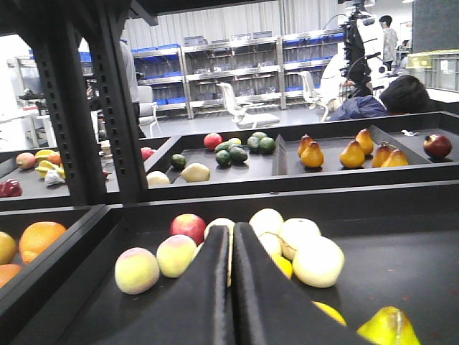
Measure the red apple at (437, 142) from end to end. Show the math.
Actual size ~ 7.2 cm
Endpoints: (437, 134), (437, 157)
Size in pixels = 157 - 134 = 23 px
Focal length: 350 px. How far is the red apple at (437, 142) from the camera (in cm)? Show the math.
Distance from the camera = focal length * actual size / size in pixels = 350 * 7.2 / 23 = 109.6 cm
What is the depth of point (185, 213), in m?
0.848
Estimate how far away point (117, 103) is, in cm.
82.2
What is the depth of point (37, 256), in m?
0.657
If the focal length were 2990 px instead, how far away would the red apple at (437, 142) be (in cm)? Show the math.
Distance from the camera = focal length * actual size / size in pixels = 2990 * 7.2 / 23 = 936.0 cm
